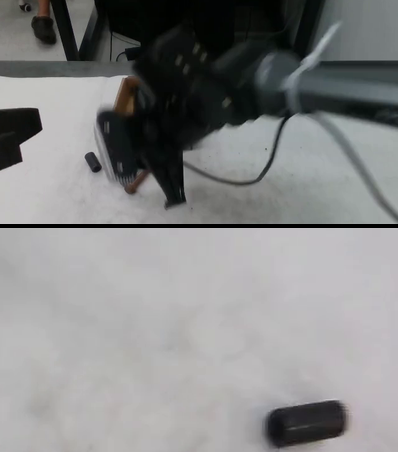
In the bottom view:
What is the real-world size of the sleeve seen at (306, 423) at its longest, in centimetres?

3.7 cm, roughly.

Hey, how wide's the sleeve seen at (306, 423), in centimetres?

Best guess: 1.7 cm.

